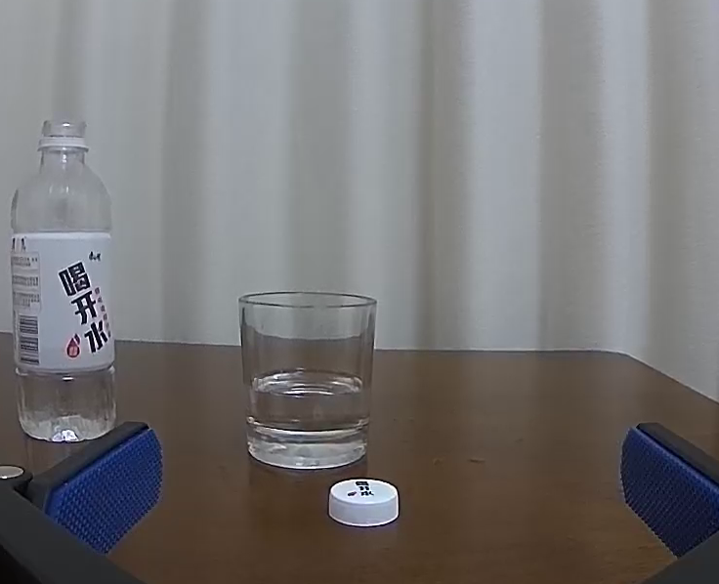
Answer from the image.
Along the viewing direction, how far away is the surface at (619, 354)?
65.9 centimetres
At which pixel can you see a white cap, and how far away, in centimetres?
(364, 501), 29.5 centimetres
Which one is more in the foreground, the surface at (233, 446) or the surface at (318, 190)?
the surface at (233, 446)
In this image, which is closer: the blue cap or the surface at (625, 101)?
This photo doesn't show any blue cap.
